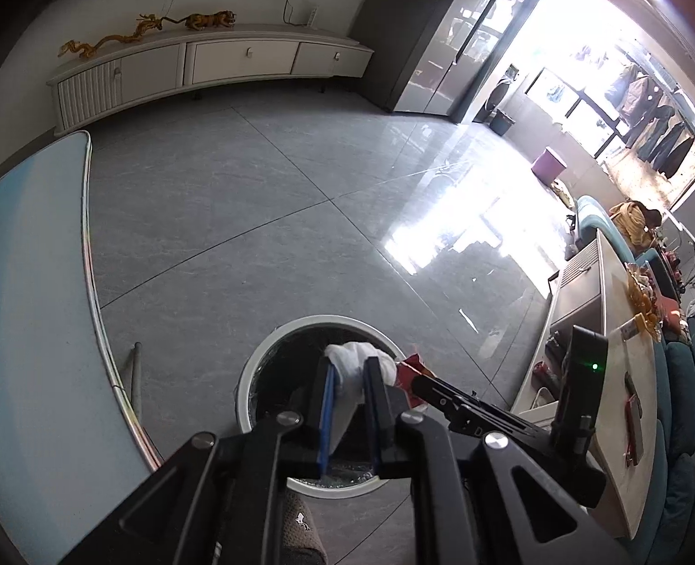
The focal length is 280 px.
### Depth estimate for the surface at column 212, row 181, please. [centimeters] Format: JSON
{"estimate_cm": 79.0}

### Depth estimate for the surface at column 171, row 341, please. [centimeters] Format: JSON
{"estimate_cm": 51.1}

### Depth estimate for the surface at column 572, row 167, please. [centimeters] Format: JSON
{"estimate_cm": 245.5}

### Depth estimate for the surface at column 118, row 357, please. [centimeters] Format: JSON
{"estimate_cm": 44.0}

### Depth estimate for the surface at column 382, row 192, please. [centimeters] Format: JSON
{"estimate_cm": 104.7}

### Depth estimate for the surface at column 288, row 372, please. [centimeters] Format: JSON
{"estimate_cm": 45.1}

